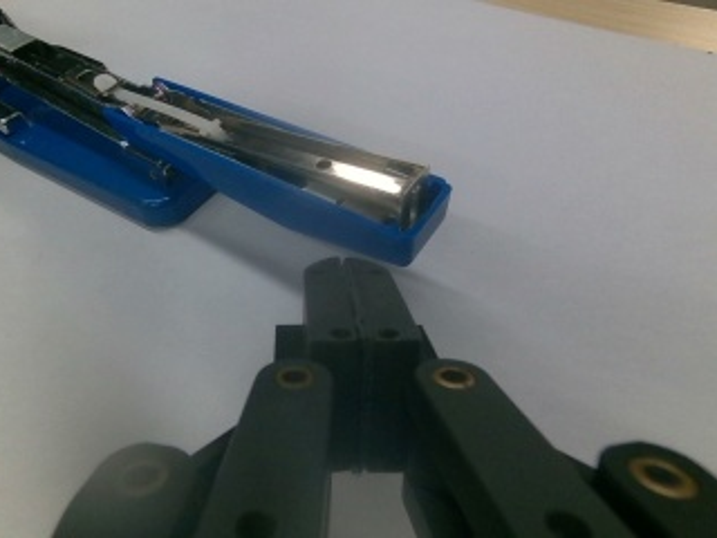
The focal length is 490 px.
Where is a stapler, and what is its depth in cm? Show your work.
Location: (151, 146)
Opposite edges: (161, 224), (208, 96)
Size in pixels = √((208 − 161)² + (224 − 96)²) = 136 px
Real size ≈ 4.5 cm
Distance from the camera = focal length × real size ÷ size in pixels = 490 × 4.5 ÷ 136 = 16.2 cm
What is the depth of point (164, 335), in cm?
14.2
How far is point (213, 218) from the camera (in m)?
0.17
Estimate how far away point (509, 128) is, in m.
0.19
